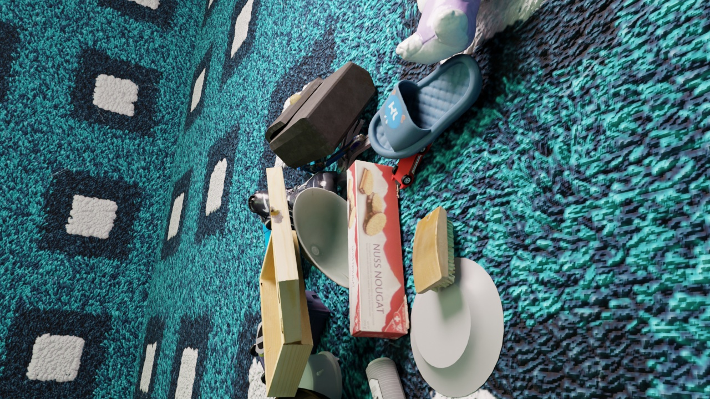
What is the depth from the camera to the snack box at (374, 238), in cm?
77.3
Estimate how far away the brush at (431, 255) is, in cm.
66.2
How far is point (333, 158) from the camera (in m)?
0.900
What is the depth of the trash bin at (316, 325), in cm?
94.7
